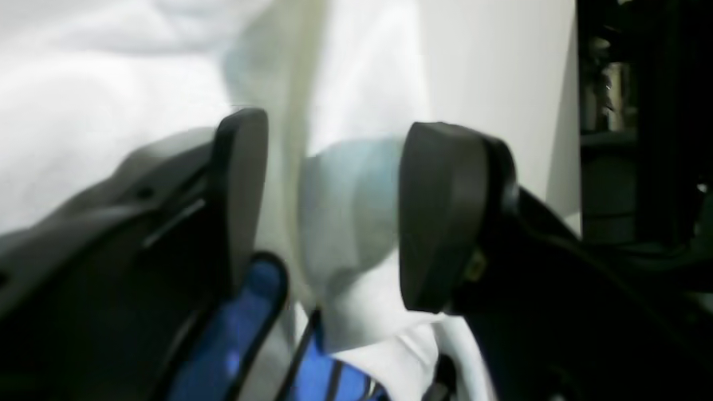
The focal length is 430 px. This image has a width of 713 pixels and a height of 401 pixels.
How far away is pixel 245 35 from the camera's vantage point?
0.12 m

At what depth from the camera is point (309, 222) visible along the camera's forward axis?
0.13 m

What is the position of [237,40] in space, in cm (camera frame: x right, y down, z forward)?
(-3.4, -4.6, 12.3)

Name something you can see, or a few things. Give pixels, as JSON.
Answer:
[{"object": "t-shirt", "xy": [31, 60]}]

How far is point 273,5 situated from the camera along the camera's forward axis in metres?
0.13

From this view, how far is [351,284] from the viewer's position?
129 mm

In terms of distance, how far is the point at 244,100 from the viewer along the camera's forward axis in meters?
0.13

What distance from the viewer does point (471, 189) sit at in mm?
83

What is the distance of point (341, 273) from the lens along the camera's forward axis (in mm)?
130

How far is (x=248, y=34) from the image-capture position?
12.4 centimetres
